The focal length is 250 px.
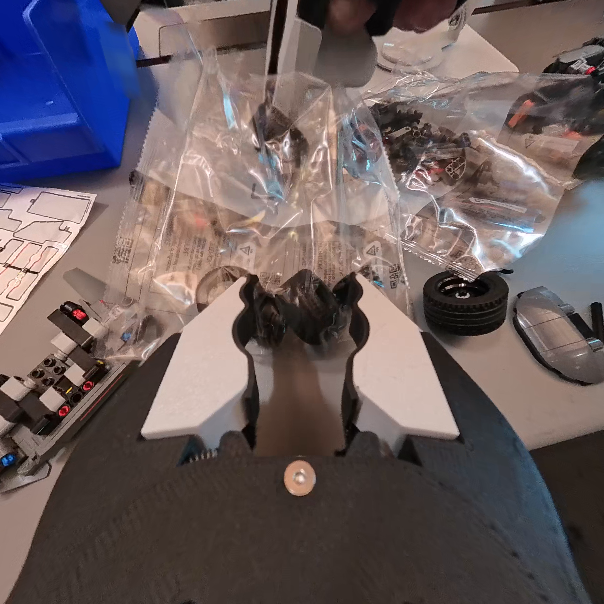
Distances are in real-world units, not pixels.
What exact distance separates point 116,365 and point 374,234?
17.6 centimetres

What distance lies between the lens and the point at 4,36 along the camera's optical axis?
32.8 centimetres

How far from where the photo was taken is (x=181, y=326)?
171 millimetres

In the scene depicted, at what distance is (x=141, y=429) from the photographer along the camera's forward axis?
6.1 centimetres

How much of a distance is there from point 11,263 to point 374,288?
280 millimetres

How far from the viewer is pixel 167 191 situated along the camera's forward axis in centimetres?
16.8

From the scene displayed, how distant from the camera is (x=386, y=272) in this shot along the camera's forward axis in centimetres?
16.0

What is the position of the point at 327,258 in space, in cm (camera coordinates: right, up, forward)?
(1.5, 2.6, 15.2)

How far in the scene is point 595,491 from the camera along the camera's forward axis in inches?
4.56

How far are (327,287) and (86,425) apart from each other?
16.4 centimetres

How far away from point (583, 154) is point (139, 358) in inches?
15.00

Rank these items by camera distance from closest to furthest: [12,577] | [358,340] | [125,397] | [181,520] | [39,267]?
1. [181,520]
2. [125,397]
3. [358,340]
4. [12,577]
5. [39,267]

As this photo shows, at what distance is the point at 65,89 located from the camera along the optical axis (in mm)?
180

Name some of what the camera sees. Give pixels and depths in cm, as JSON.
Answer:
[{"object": "table", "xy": [552, 408], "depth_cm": 14.8}]

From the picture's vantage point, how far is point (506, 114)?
227 millimetres

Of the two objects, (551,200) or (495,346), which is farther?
(551,200)

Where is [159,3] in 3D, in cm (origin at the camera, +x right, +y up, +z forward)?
(-65.8, 137.5, 116.7)

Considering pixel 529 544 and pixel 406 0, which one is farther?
pixel 406 0
